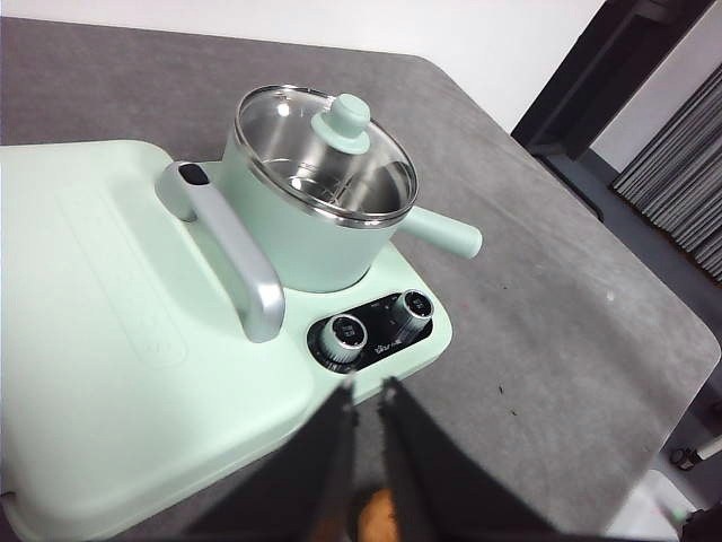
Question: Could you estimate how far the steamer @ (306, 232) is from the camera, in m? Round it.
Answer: 0.37 m

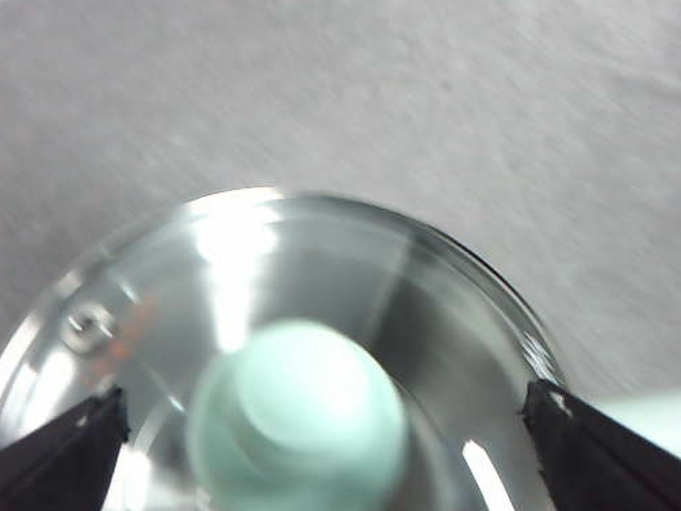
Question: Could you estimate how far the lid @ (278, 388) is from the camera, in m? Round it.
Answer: 0.12 m

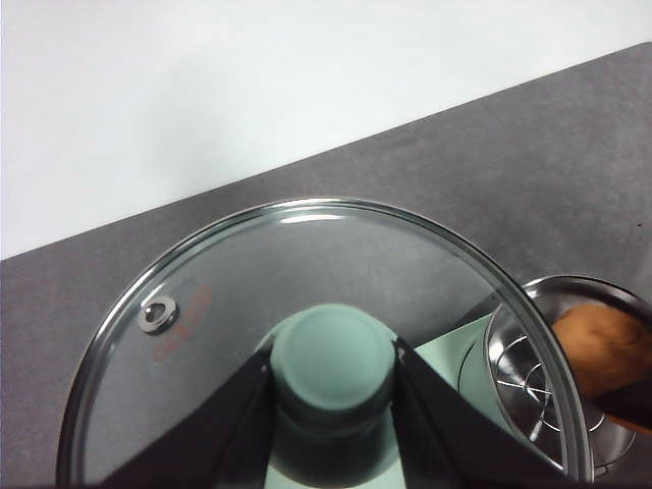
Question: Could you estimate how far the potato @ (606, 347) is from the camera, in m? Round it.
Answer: 0.36 m

